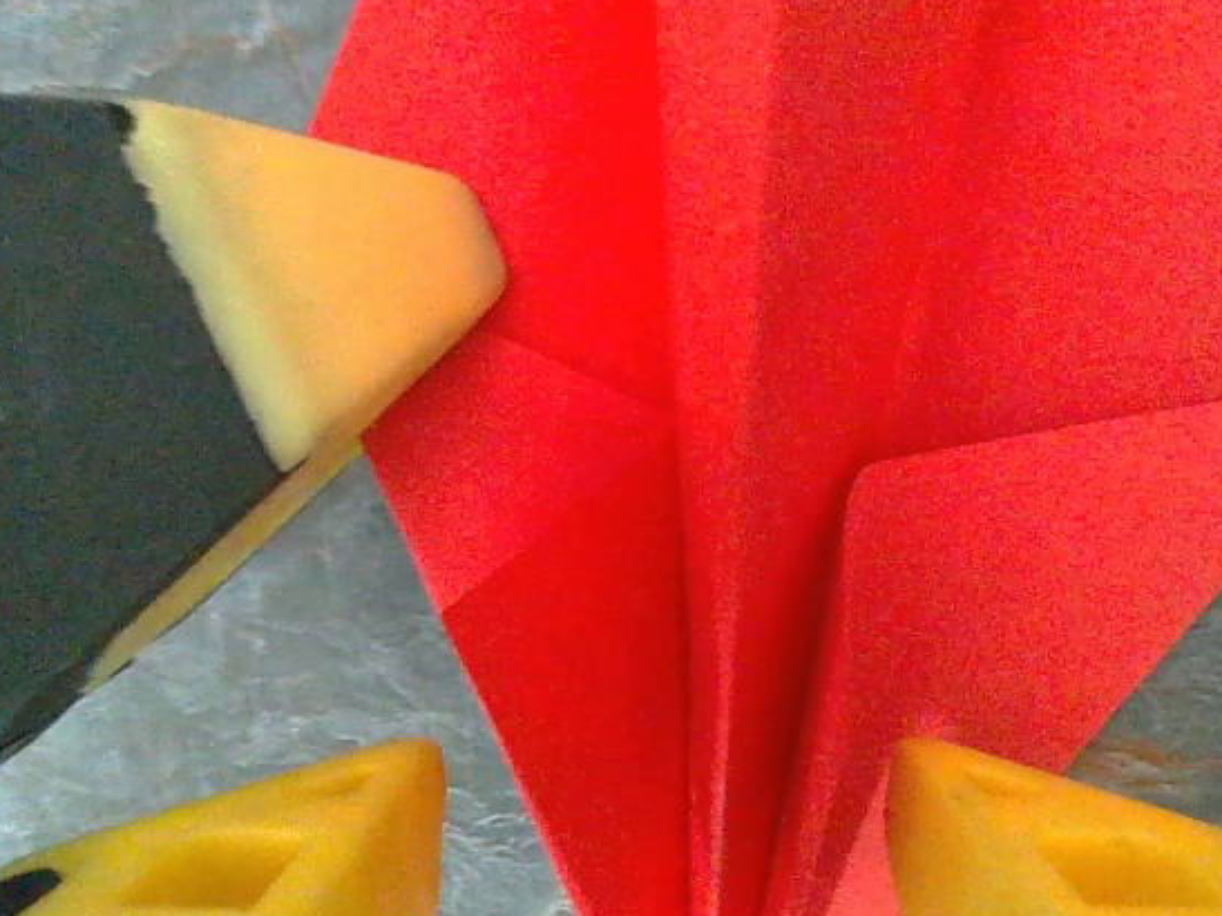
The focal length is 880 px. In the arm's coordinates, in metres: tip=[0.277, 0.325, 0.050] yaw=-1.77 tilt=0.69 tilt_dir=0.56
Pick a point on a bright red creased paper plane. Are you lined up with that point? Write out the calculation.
Bright red creased paper plane: pixel (928, 338)
Where the gripper would land if lowered vertically: (719, 750)
Gap right in the image ≈ 0.023 m
Gap up in the image ≈ 0.048 m
Image right, in the arm's axes = (cos(yaw), sin(yaw)) = (cos(-1.77), sin(-1.77)) = (-0.198, -0.980)
Image up, in the arm's axes = (-sin(yaw), cos(yaw)) = (0.980, -0.198)
Move = gap right × image right + gap up × image up = 0.023 × (-0.198, -0.980) + 0.048 × (0.980, -0.198) = (0.042, -0.032) m
New position = tip + move = (0.277, 0.325) + (0.042, -0.032) = (0.319, 0.293) m
Distance to move = √(0.042² + (-0.032)²) = 0.053 m
Lined up (within 0.02 m)? 0.053 ≥ 0.02, so no
